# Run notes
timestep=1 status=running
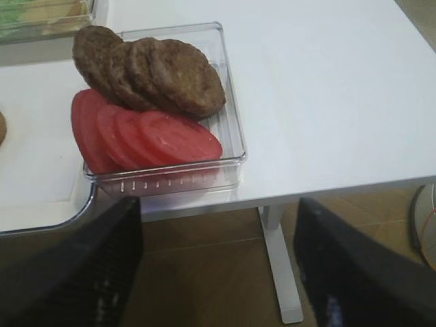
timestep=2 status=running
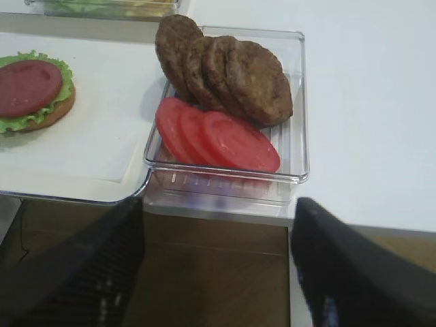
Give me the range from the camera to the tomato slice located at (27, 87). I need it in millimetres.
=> 336
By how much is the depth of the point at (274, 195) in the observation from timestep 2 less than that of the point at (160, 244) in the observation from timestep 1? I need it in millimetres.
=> 776
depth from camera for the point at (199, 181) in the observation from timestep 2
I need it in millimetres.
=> 280
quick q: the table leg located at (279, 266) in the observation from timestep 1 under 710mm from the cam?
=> no
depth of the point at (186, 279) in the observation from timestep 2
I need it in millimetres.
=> 1003
